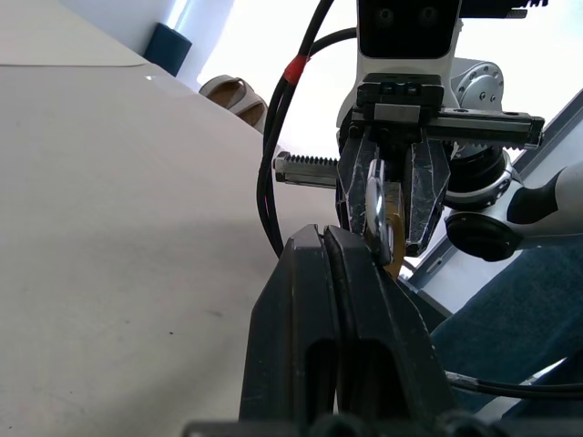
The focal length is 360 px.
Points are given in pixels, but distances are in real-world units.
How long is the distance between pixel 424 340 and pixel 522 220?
0.296 metres

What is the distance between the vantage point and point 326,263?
0.073 metres

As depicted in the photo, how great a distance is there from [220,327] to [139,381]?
6.0 cm

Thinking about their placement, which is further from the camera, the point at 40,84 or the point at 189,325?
the point at 40,84

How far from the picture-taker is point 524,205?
0.301m

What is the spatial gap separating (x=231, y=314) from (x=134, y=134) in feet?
0.732

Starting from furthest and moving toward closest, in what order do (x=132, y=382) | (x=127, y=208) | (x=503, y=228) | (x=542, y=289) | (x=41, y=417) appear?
(x=542, y=289)
(x=503, y=228)
(x=127, y=208)
(x=132, y=382)
(x=41, y=417)

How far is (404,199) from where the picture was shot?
12.3 cm

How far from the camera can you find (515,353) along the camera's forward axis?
673 mm

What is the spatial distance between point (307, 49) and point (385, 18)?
0.036m

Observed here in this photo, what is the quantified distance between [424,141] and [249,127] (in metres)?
0.509

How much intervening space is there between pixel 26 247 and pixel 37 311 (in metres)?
0.041

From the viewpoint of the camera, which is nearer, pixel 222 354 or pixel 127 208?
pixel 222 354

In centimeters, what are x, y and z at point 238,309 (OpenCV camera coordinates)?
(-3.4, 5.7, 23.1)

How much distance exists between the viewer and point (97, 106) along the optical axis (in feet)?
1.163

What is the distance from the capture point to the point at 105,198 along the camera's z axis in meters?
0.245

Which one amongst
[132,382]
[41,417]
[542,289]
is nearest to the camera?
[41,417]

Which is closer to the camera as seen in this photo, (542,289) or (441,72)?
(441,72)

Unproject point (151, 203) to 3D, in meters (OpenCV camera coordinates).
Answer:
(-0.105, -0.013, 0.273)

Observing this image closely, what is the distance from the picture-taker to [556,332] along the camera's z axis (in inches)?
25.34

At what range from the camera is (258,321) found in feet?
0.215

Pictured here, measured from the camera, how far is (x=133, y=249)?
0.221 m

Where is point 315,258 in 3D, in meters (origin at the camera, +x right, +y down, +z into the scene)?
(0.005, 0.008, 0.075)
